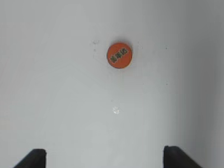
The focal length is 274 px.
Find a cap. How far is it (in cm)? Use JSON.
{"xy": [118, 55], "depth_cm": 29.9}
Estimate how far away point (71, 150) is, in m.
0.34
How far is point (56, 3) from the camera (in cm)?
30.9
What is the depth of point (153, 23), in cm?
29.9
